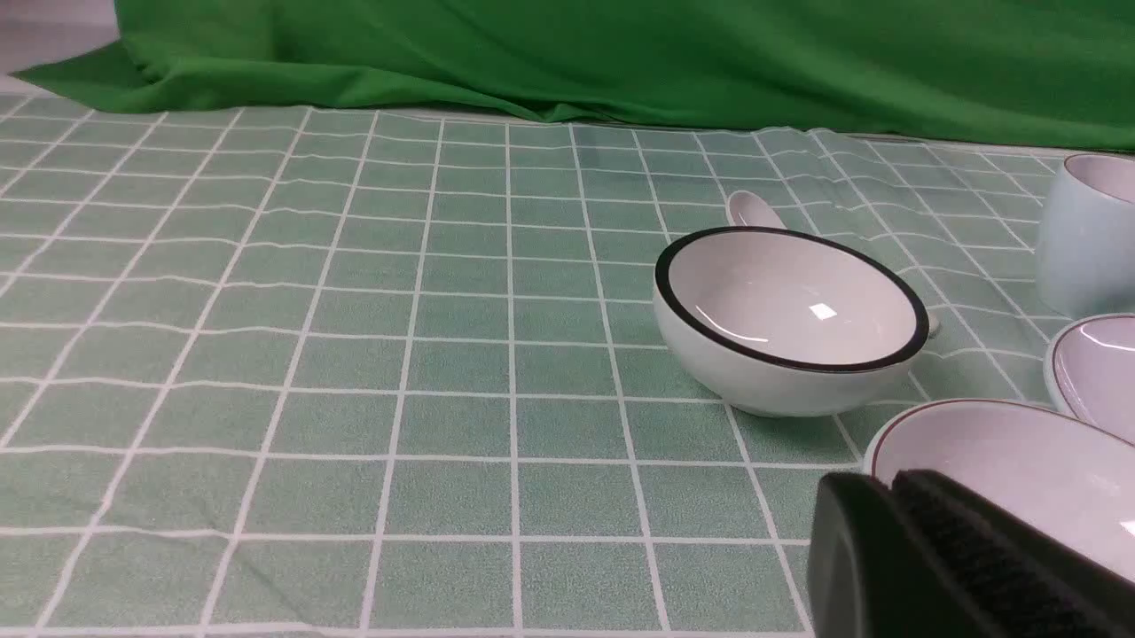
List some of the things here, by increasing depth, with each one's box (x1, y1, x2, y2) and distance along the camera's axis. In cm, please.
1. white plate: [864, 400, 1135, 583]; 30.5 cm
2. white black-rimmed bowl: [654, 227, 929, 416]; 36.8 cm
3. white plate: [1044, 314, 1135, 444]; 37.8 cm
4. light blue cup: [1037, 154, 1135, 318]; 43.0 cm
5. white spoon: [727, 191, 940, 338]; 48.2 cm
6. green cloth: [20, 0, 1135, 150]; 63.8 cm

